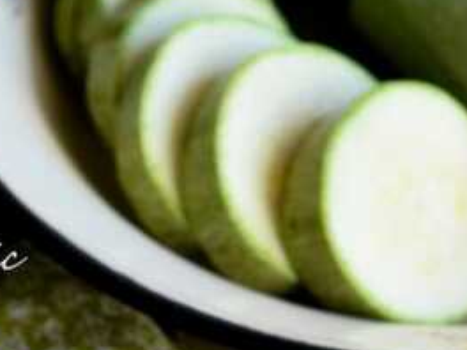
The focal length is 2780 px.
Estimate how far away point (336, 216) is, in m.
0.590
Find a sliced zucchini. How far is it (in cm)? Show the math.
Position in the image: (259, 156)
Endpoints: (216, 267), (303, 45)
Size in the image = √((303 − 216)² + (267 − 45)²) = 238 px
Real size ≈ 5.1 cm
Distance from the camera = focal length × real size ÷ size in the image = 2780 × 5.1 ÷ 238 = 59.6 cm
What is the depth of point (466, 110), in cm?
62.5
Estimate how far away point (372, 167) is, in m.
0.597
